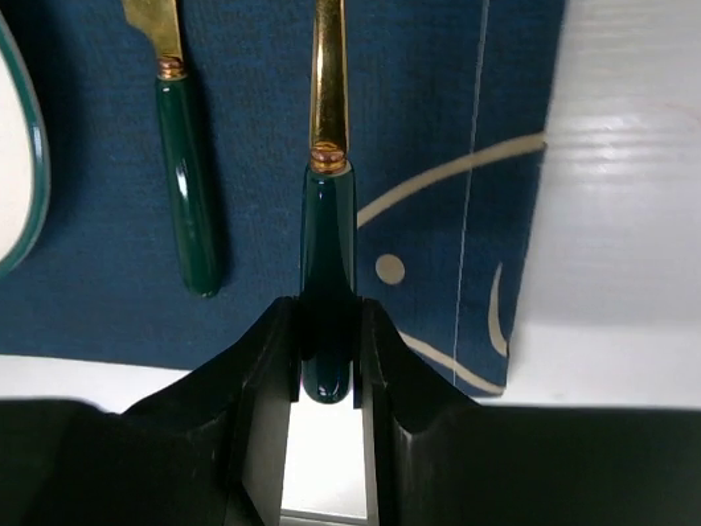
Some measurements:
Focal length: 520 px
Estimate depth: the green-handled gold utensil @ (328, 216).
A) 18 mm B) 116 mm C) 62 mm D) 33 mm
B) 116 mm
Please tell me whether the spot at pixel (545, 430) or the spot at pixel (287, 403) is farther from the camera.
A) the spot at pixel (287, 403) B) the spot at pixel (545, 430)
A) the spot at pixel (287, 403)
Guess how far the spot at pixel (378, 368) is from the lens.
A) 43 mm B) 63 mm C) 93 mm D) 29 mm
C) 93 mm
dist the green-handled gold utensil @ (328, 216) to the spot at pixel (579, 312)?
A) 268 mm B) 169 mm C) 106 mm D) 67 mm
C) 106 mm
